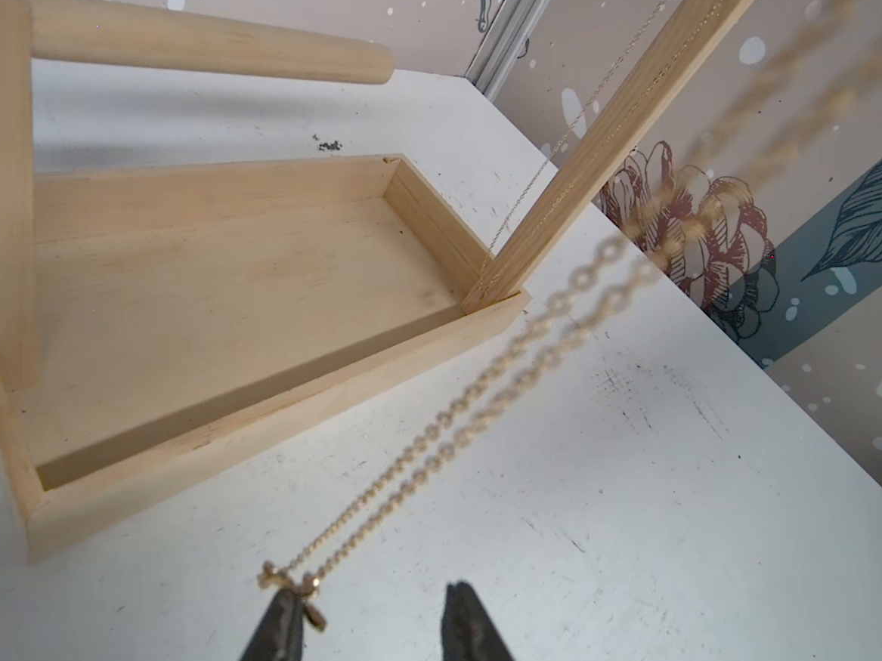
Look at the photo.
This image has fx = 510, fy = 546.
**After spinning the image a half circle, would the pale natural-wood jewelry display stand near column 181, row 310 lie right or left of centre?**
Right

**Suppose a camera move to centre the pale natural-wood jewelry display stand near column 181, row 310 is too large. Which side of centre will the pale natural-wood jewelry display stand near column 181, row 310 end up on, left or right?**
Right

